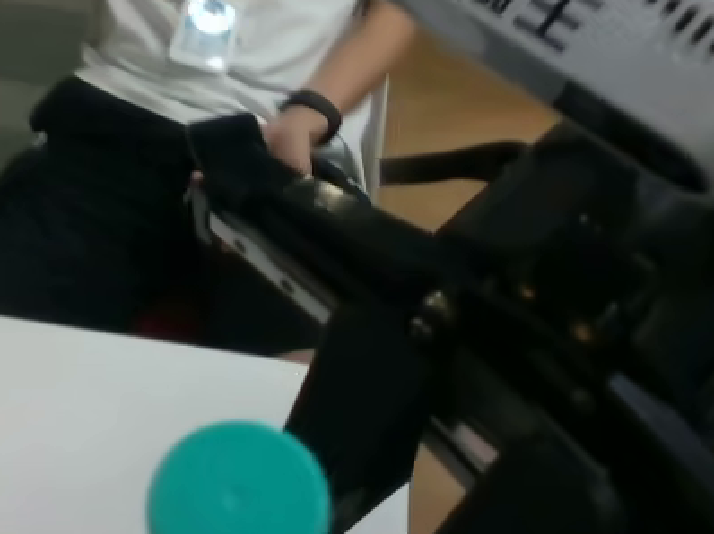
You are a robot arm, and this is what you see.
The distance from the camera to pixel <314, 6> is 1.01 metres.
The distance from the camera to the cap at <235, 520> is 0.12 metres.
The distance from the camera to the person at <198, 31> is 0.99 metres.
The distance from the camera to pixel <497, 217> is 0.21 metres.
The distance from the camera to pixel <404, 443> is 0.21 metres.
The distance from the camera to pixel <207, 110> is 1.00 metres.
